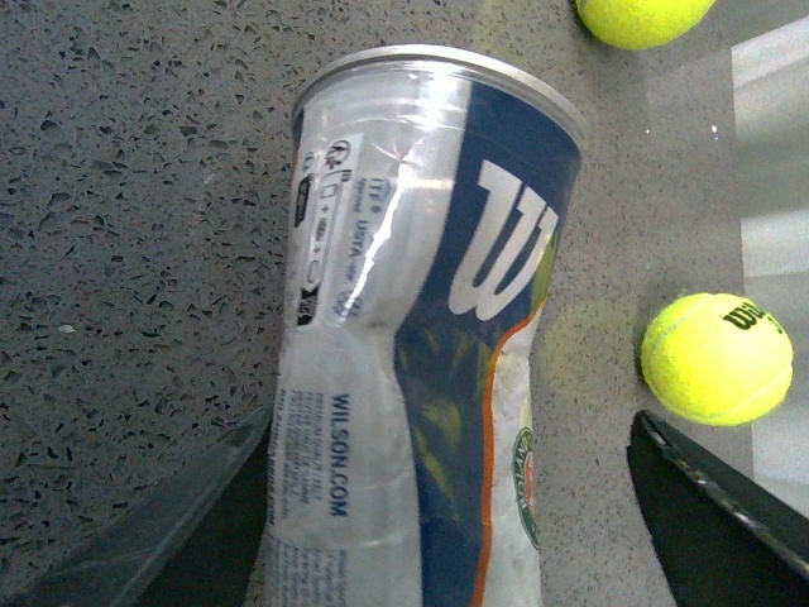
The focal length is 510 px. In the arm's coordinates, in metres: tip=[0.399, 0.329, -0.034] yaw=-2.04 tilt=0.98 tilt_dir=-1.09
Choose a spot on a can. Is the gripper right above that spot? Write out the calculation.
Can: pixel (439, 154)
Where the gripper would land: (444, 422)
Offset right in the image ≈ -0.020 m
Offset up in the image ≈ 0.044 m
Image right, in the arm's axes = (cos(yaw), sin(yaw)) = (cos(-2.04), sin(-2.04)) = (-0.452, -0.892)
Image up, in the arm's axes = (-sin(yaw), cos(yaw)) = (0.892, -0.452)
Move = offset right × image right + offset up × image up = -0.020 × (-0.452, -0.892) + 0.044 × (0.892, -0.452) = (0.048, -0.002) m
Goal = tip + move = (0.399, 0.329) + (0.048, -0.002) = (0.447, 0.327) m
Distance to move = √(0.048² + (-0.002)²) = 0.048 m
Lined up (within 0.02 m)? 0.048 ≥ 0.02, so no
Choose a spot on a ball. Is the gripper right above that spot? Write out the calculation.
Ball: pixel (714, 353)
Where the gripper would land: (444, 422)
Offset right in the image ≈ 0.184 m
Offset up in the image ≈ 0.033 m
Image right, in the arm's axes = (cos(yaw), sin(yaw)) = (cos(-2.04), sin(-2.04)) = (-0.452, -0.892)
Image up, in the arm's axes = (-sin(yaw), cos(yaw)) = (0.892, -0.452)
Move = offset right × image right + offset up × image up = 0.184 × (-0.452, -0.892) + 0.033 × (0.892, -0.452) = (-0.054, -0.179) m
Goal = tip + move = (0.399, 0.329) + (-0.054, -0.179) = (0.345, 0.150) m
Distance to move = √((-0.054)² + (-0.179)²) = 0.187 m
Lined up (within 0.02 m)? 0.187 ≥ 0.02, so no
